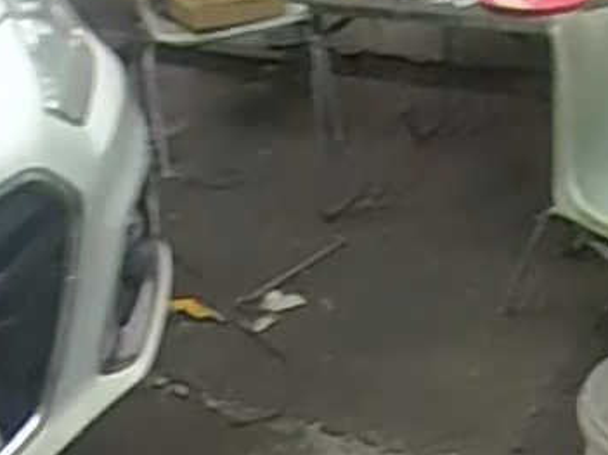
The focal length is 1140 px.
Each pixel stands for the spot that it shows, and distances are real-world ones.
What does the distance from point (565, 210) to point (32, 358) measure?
104.8cm

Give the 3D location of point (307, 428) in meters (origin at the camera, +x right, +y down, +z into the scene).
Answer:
(0.007, 0.382, 2.155)

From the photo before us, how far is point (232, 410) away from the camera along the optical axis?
224.2 centimetres

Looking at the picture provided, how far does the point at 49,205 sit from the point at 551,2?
50.33 inches

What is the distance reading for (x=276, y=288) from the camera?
8.491ft

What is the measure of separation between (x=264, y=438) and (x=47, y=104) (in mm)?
873

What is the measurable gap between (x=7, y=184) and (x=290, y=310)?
3.786ft

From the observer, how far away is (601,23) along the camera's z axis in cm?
207.2

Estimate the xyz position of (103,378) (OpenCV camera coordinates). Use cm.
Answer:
(-29.0, 21.7, 164.2)

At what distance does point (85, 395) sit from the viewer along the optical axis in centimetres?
161.1

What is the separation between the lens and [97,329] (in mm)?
1566

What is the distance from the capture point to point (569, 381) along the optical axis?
2.116 m

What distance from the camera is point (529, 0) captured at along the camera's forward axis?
2349mm

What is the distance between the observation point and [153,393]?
2.278 m

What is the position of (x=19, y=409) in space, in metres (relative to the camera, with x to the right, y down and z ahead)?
(-0.369, 0.236, 1.479)

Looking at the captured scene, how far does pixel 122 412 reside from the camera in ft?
7.086
